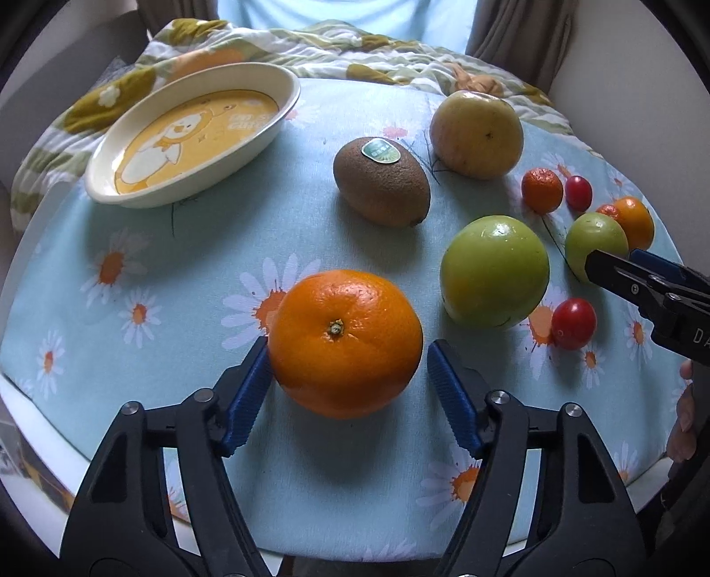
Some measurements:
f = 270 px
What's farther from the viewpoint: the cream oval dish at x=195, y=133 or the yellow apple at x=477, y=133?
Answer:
The cream oval dish.
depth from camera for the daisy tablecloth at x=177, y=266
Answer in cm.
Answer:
Approx. 13.9 cm.
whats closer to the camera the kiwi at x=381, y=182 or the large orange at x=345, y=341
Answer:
The large orange.
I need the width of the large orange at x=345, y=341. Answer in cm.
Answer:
Approx. 5.4 cm.
